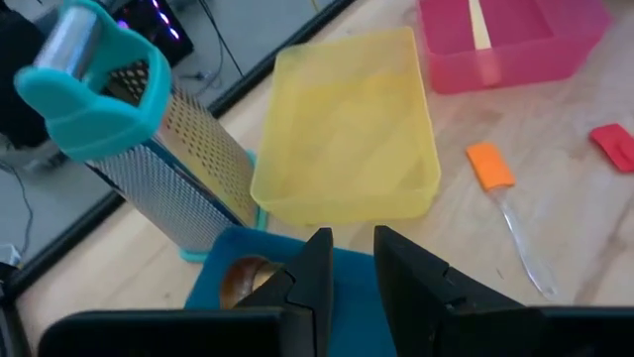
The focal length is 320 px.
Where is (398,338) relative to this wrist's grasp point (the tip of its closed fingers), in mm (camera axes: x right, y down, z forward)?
(10, 21, -28)

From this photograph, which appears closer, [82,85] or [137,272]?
[82,85]

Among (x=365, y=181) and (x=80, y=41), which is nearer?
(x=80, y=41)

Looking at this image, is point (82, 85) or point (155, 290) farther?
point (155, 290)

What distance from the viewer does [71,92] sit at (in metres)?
0.202

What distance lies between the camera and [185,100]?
306 millimetres

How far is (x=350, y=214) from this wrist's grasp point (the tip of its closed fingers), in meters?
0.231

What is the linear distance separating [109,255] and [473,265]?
442mm

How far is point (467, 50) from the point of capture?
46.2 centimetres

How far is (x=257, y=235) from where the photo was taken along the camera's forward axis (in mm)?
298

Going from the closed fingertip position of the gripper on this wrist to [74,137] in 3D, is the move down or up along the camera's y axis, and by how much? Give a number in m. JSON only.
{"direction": "up", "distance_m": 0.051}

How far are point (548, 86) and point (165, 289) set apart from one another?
522 millimetres

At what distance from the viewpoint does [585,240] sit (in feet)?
0.933

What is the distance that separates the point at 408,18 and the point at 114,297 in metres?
0.593

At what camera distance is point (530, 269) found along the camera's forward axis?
0.284 meters

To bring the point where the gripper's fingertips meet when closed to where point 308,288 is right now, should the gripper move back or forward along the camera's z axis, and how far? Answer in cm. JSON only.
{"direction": "back", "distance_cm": 4.4}

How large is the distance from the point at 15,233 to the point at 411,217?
225.5cm

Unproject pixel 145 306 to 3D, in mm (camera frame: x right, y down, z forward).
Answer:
(-201, 144, 366)

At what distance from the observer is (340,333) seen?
292 millimetres

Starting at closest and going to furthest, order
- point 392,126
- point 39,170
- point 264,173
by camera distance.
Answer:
point 264,173 < point 392,126 < point 39,170

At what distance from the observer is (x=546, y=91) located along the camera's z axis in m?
0.387

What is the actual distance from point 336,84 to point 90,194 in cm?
182.0

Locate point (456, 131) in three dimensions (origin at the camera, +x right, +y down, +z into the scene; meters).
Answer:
(0.165, -0.061, 0.387)

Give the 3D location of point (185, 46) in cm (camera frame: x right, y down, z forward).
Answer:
(-100.0, -101.2, 237.9)

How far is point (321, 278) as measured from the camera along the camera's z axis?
2.79 inches

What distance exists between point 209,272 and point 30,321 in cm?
29.1

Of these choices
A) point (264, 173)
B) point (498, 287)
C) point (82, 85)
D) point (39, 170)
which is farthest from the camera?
point (39, 170)
